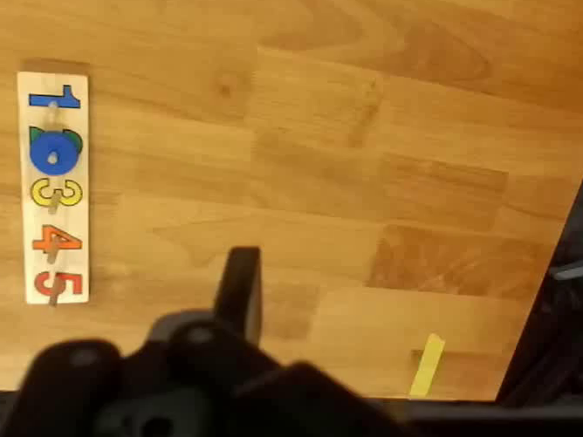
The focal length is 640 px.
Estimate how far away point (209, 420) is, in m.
0.11
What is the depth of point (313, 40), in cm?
57.2
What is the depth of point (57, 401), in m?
0.09
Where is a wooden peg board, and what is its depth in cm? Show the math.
Location: (51, 92)
Edge pixels: (22, 188), (88, 187)
Size in the image = sqrt((88 - 22)^2 + (188 - 187)^2) = 66 px
Actual size: about 5.4 cm
Depth = focal length * actual size / size in the image = 640 * 5.4 / 66 = 52.4 cm
